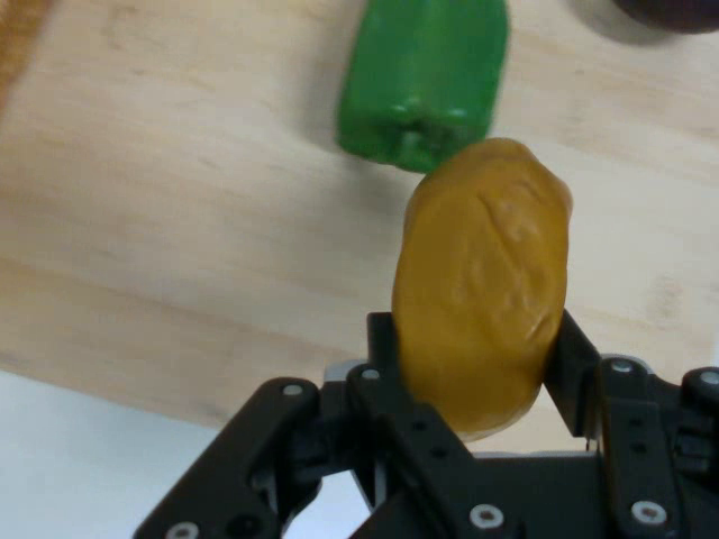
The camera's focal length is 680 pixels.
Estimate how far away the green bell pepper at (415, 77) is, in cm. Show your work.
Actual size ~ 5.7 cm
Edges: (349, 64), (497, 94)
Size in the image = sqrt((497 - 349)**2 + (94 - 64)**2) = 151 px
Distance from the camera = focal length * actual size / size in the image = 680 * 5.7 / 151 = 25.7 cm
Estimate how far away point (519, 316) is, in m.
0.167
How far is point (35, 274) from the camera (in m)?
0.285
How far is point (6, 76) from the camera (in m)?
0.297
